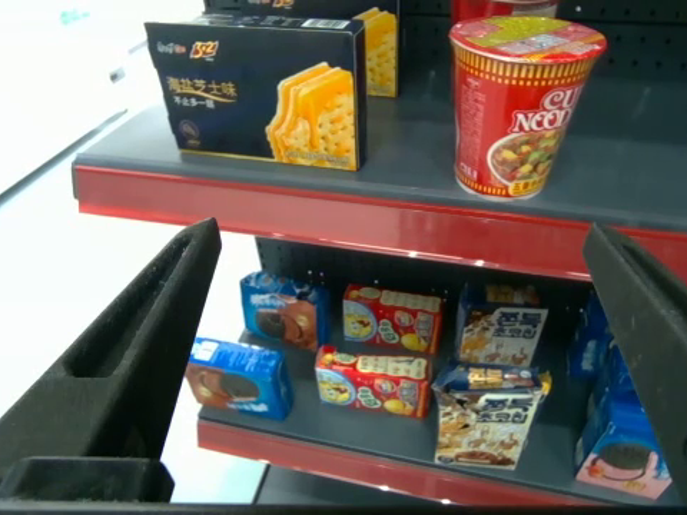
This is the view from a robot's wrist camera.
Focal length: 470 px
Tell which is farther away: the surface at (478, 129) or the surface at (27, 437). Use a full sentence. As for the surface at (478, 129) and the surface at (27, 437), the farther away is the surface at (478, 129).
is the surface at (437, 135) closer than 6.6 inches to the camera no
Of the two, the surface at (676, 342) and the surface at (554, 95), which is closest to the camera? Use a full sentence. Comparing the surface at (676, 342) and the surface at (554, 95), the smaller distance from the camera belongs to the surface at (676, 342).
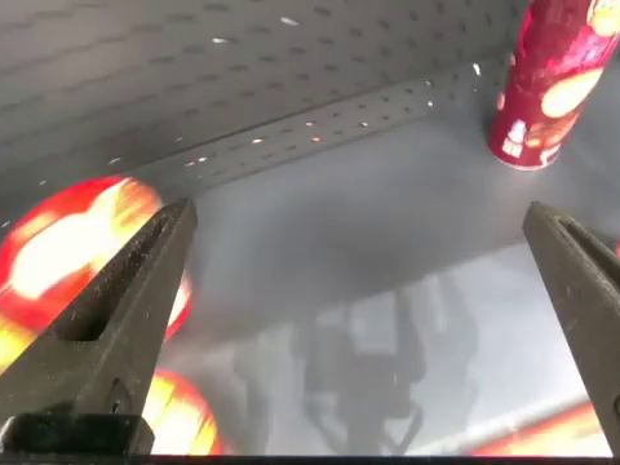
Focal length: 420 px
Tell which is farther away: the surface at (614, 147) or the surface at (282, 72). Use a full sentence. As for the surface at (614, 147) and the surface at (282, 72), the farther away is the surface at (614, 147).
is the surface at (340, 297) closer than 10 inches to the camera no
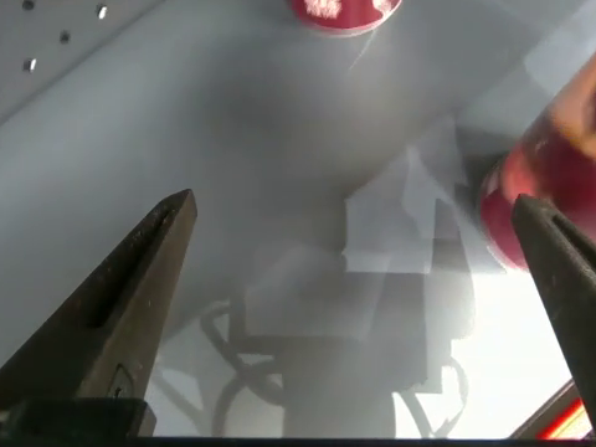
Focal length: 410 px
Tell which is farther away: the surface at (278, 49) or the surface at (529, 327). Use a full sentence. As for the surface at (278, 49) and the surface at (529, 327), the farther away is the surface at (278, 49).
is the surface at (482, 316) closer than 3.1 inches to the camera no
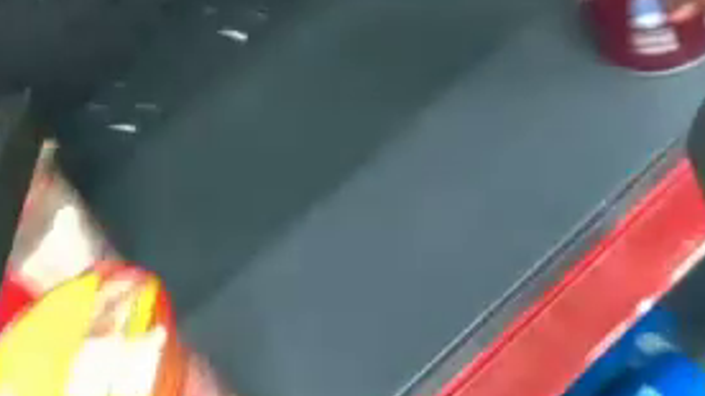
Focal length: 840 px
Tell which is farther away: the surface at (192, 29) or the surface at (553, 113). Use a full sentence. As for the surface at (192, 29) and the surface at (553, 113), the farther away is the surface at (192, 29).
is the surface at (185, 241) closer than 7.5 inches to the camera no
